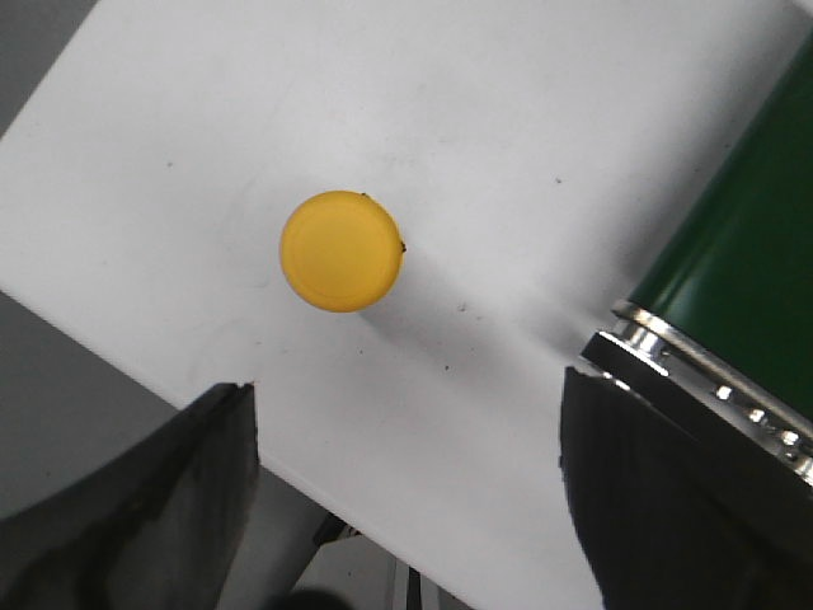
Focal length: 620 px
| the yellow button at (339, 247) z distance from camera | 19.2cm |
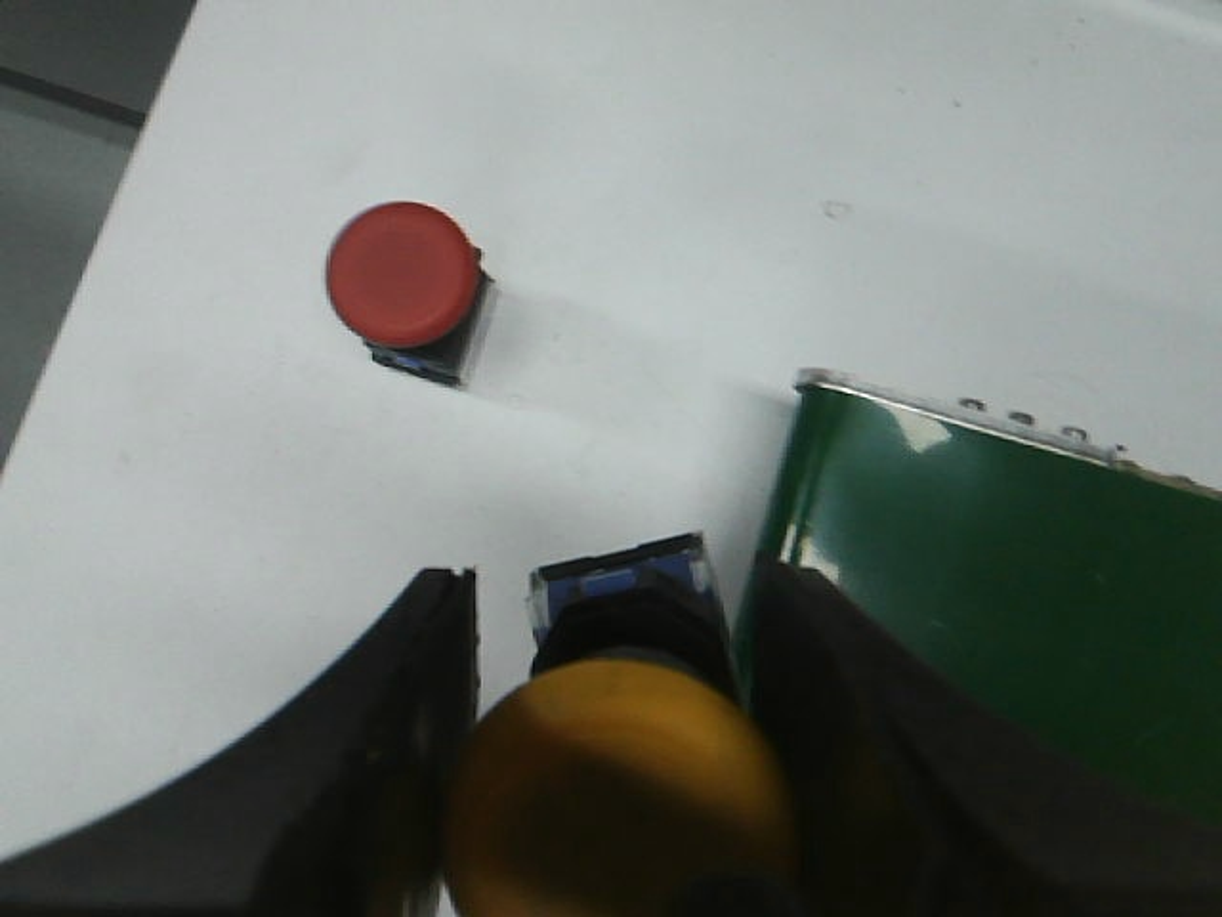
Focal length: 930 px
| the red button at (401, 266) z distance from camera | 24.1cm |
